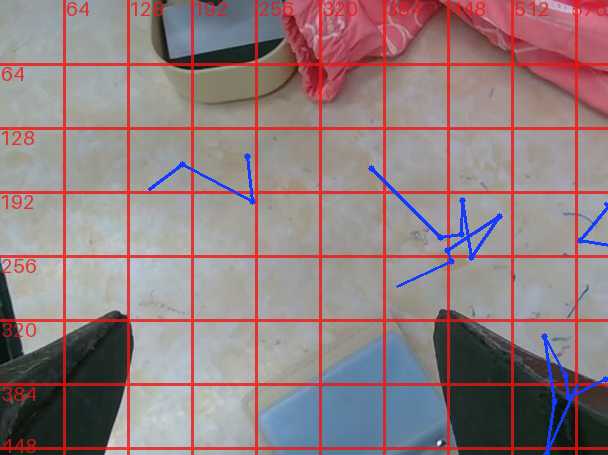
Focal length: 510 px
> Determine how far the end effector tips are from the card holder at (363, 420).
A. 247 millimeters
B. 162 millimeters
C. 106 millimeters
B. 162 millimeters
